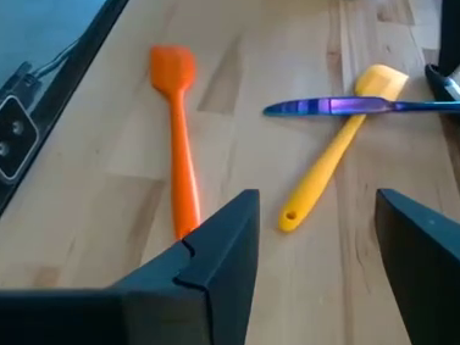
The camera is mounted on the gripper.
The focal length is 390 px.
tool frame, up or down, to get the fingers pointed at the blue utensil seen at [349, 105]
In the end effector's frame, the vertical direction toward the blue utensil seen at [349, 105] is down.

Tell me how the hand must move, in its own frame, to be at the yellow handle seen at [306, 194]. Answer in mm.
Move 4 millimeters right, 80 millimeters down and 148 millimeters forward.

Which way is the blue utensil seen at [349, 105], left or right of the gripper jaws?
Looks like right.

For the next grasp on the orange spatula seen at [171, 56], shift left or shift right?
That's left.

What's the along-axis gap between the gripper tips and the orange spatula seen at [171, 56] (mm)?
260 millimeters from the fingertips.

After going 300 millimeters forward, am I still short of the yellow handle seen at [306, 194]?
Nope.

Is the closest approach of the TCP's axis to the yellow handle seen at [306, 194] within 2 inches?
Nope.

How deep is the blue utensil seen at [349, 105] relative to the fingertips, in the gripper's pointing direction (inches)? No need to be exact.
Around 9 inches to go.

